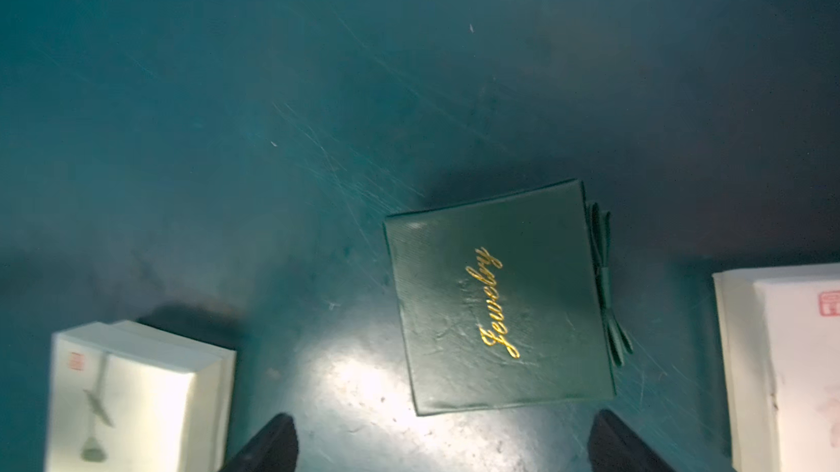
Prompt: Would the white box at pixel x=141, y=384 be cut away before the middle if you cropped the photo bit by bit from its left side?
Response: yes

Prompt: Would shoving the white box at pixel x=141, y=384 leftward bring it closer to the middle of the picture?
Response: no

